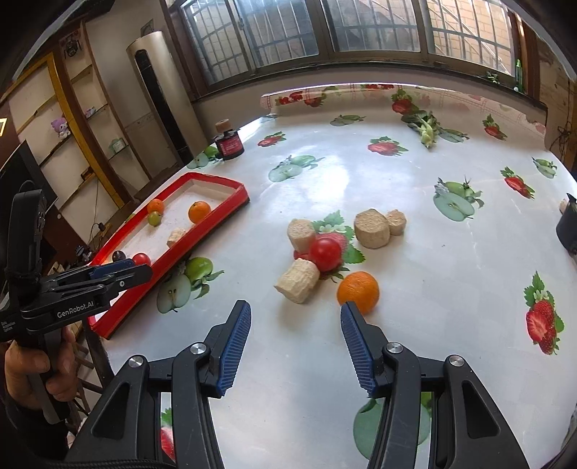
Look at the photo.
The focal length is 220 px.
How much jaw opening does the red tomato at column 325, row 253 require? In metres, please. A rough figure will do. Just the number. 0.03
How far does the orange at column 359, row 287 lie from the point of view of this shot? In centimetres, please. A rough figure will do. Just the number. 16
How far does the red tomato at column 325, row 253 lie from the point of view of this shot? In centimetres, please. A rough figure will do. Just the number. 20
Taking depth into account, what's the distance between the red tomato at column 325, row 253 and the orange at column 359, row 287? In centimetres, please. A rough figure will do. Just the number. 5
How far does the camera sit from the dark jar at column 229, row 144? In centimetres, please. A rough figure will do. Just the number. 44
